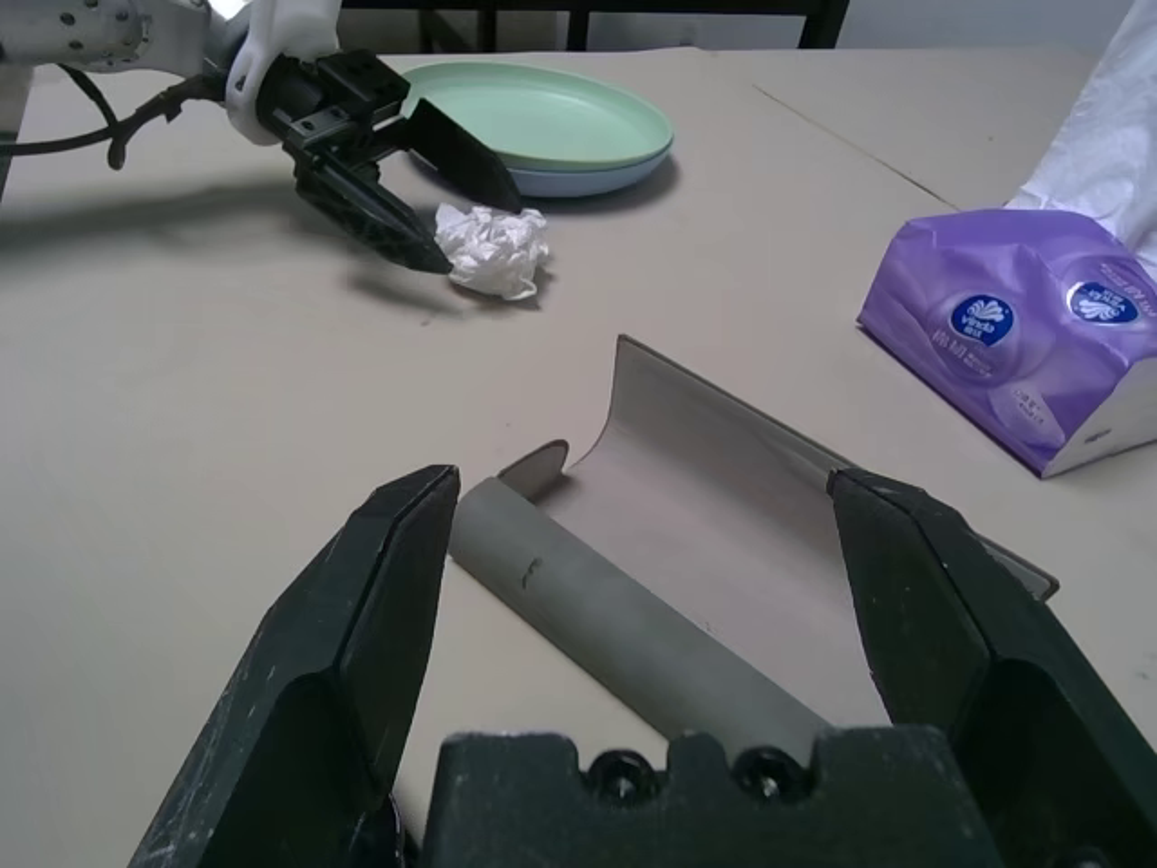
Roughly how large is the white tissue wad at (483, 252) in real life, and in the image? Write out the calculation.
Physical size ≈ 5.0 cm
Edges: (442, 250), (545, 257)
Size in pixels = √((545 - 442)² + (257 - 250)²) = 103 px
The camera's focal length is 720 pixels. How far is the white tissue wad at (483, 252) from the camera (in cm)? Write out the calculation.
Depth = focal length · physical size / size in pixels = 720 · 5.0 / 103 = 35.0 cm
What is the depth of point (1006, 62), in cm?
87.5
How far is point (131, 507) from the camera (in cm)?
23.4
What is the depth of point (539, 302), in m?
0.35
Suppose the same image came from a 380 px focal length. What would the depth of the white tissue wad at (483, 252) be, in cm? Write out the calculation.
Depth = focal length · physical size / size in pixels = 380 · 5.0 / 103 = 18.4 cm
